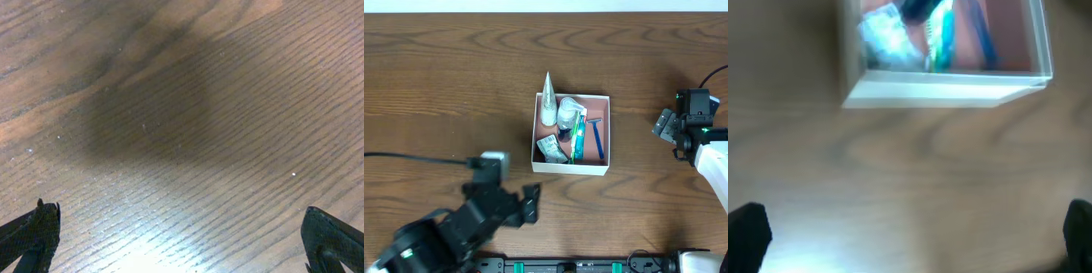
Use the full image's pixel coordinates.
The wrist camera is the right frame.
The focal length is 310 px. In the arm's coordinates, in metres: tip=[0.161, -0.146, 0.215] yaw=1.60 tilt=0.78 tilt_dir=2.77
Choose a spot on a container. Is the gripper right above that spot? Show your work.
Container: pixel (936, 89)
Going straight down, the gripper lands at: (822, 194)
Offset right in the picture ≈ 0.090 m
Offset up in the picture ≈ 0.097 m
Picture right, in the arm's axes = (cos(yaw), sin(yaw)) = (cos(1.60), sin(1.60)) = (-0.029, 1.000)
Picture up, in the arm's axes = (-sin(yaw), cos(yaw)) = (-1.000, -0.029)
Move = offset right × picture right + offset up × picture up = 0.090 × (-0.029, 1.000) + 0.097 × (-1.000, -0.029) = (-0.100, 0.087) m
Target = tip + move = (0.161, -0.146) + (-0.100, 0.087) = (0.061, -0.059) m
Distance to move = √((-0.100)² + 0.087²) = 0.133 m
Lined up (within 0.02 m)? 0.133 ≥ 0.02, so no
